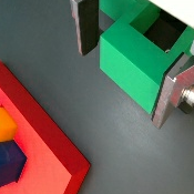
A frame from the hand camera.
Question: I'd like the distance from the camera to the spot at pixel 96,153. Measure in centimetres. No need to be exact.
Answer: Maybe 25 centimetres.

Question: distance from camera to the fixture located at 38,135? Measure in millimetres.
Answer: Estimated at 228 millimetres.

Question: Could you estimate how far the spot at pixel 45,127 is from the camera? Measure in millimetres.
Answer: It's 252 millimetres away.

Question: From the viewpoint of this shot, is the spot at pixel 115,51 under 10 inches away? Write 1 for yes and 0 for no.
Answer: 1

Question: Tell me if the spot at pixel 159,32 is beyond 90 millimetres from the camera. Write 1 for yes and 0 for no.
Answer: 1

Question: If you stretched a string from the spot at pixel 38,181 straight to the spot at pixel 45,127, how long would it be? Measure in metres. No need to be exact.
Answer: That's roughly 0.06 metres.

